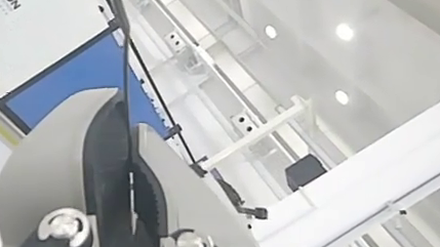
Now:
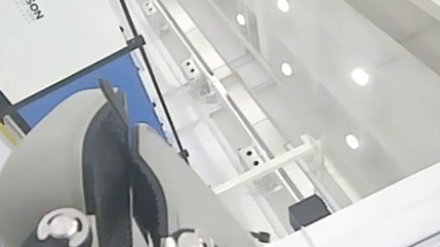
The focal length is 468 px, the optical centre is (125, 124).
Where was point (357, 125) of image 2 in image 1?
[345, 81]
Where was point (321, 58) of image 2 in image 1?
[304, 18]
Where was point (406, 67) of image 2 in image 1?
[388, 16]
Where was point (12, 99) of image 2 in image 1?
out of view
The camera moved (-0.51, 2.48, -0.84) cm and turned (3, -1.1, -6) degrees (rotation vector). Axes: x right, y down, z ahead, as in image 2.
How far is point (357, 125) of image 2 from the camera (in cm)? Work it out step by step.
Same point in image 1: (345, 81)
Lens distortion: small
Corrected for the turn = (345, 81) rotated by (-3, 1.1, 6) degrees = (358, 129)
Disparity in y = 129 - 125 = 4 px, too small to triangulate
Depth ≈ 497.7 cm
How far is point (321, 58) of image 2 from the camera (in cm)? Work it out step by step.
Same point in image 1: (304, 18)
Lens distortion: small
Corrected for the turn = (304, 18) rotated by (-3, 1.1, 6) degrees = (321, 62)
Disparity in y = 62 - 58 = 4 px, too small to triangulate
Depth ≈ 509.0 cm
